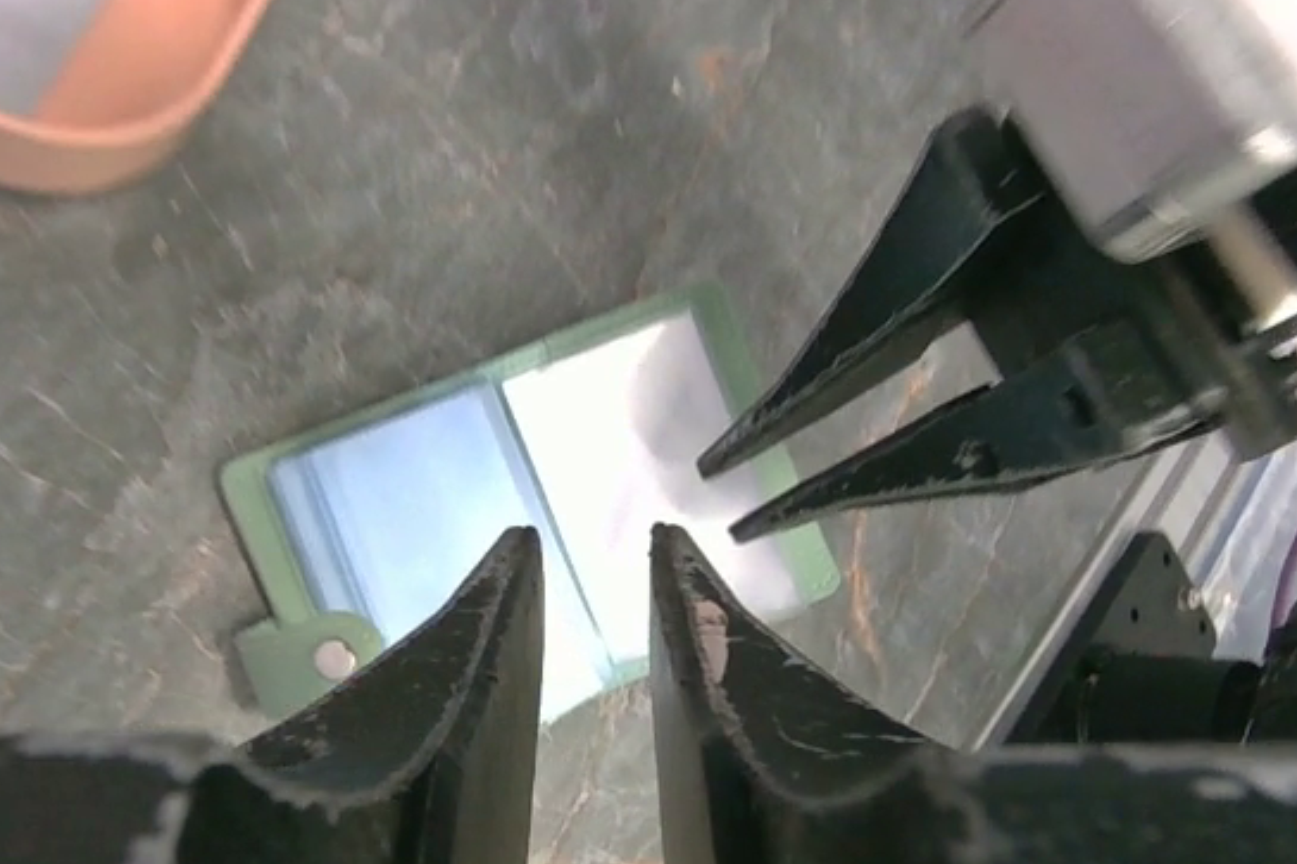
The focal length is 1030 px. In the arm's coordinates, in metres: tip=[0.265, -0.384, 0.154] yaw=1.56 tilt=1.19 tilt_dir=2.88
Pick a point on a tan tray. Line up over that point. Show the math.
Tan tray: at (151, 63)
Going straight down, the gripper lands at: (317, 601)
Error right in the picture ≈ -0.052 m
Error up in the picture ≈ 0.133 m
Picture right, in the arm's axes = (cos(yaw), sin(yaw)) = (cos(1.56), sin(1.56)) = (0.011, 1.000)
Picture up, in the arm's axes = (-sin(yaw), cos(yaw)) = (-1.000, 0.011)
Move = error right × picture right + error up × picture up = -0.052 × (0.011, 1.000) + 0.133 × (-1.000, 0.011) = (-0.134, -0.051) m
New position = tip + move = (0.265, -0.384) + (-0.134, -0.051) = (0.131, -0.435) m
Distance to move = √((-0.134)² + (-0.051)²) = 0.143 m
Lined up already (within 0.02 m)? 0.143 ≥ 0.02, so no
